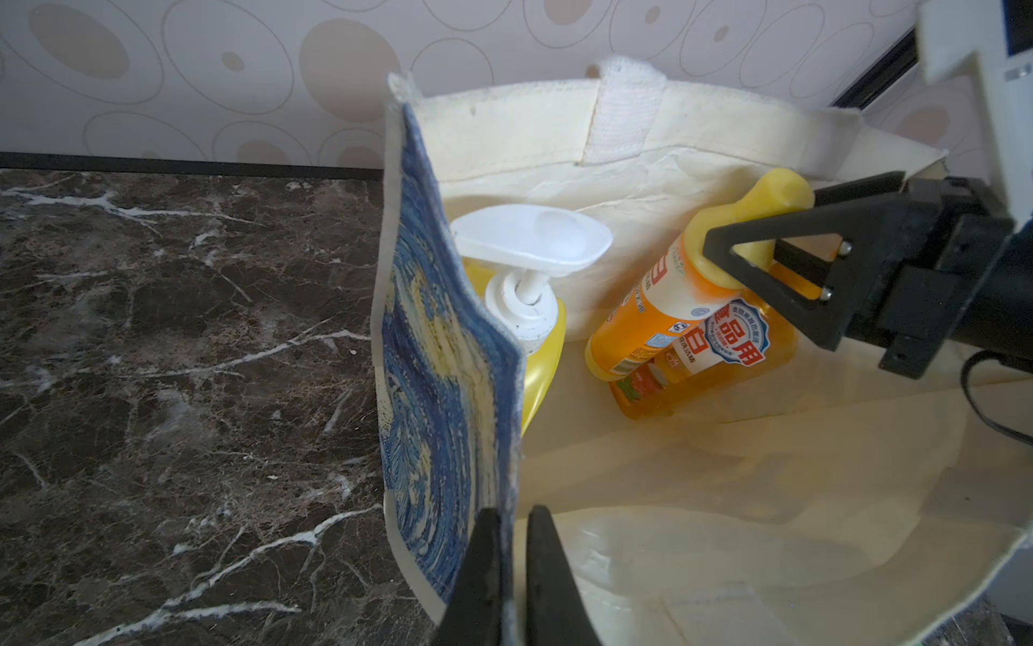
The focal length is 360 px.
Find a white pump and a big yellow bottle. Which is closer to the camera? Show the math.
White pump: pixel (546, 240), depth ≈ 12.0 cm
Big yellow bottle: pixel (686, 288), depth ≈ 23.3 cm
Compare the depths: 12.0 < 23.3
Closer: white pump
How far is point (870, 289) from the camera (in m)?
0.158
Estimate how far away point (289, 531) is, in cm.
29.7
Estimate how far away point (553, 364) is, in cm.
18.6
